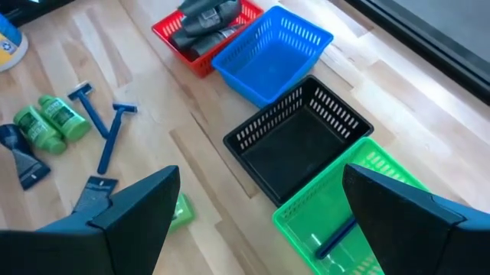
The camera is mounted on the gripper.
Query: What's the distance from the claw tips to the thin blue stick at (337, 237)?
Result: 0.240 meters.
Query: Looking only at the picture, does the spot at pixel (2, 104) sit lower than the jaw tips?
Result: No.
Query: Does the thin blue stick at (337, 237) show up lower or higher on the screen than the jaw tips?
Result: Lower.
